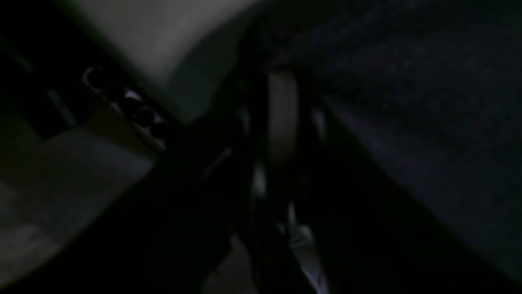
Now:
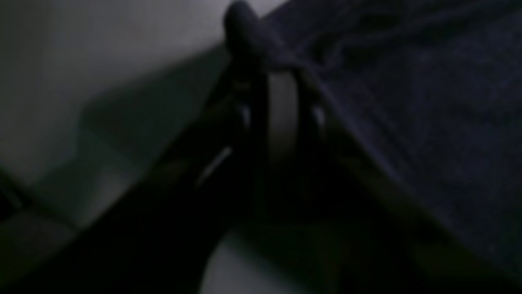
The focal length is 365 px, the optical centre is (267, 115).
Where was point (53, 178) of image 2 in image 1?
[182, 68]
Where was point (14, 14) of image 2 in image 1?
out of view
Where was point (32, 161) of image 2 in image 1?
[159, 43]
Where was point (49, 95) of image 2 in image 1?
out of view
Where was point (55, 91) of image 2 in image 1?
out of view
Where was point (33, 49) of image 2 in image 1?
out of view
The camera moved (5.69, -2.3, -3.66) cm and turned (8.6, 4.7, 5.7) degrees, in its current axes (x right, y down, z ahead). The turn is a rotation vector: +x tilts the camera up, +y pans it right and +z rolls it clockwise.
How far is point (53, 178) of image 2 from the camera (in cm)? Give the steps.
Match in image 1: (182, 68)
Lens distortion: small
Corrected for the turn = (182, 68) rotated by (-8.6, -4.7, -5.7) degrees = (149, 133)
Shift in x = 149 - 53 = 96 px
Pixels from centre = 149 - 267 = -118 px
Depth = (focal length * move right - pixels from centre * move ahead) / shift = (365 * 5.69 - (-118) * (-3.66)) / 96 = (2076.85 - 431.88) / 96 = 1644.97 / 96 = 17.1 cm
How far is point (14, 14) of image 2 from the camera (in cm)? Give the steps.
Match in image 1: out of view, so can't triangulate
Depth ~ 16.1 cm
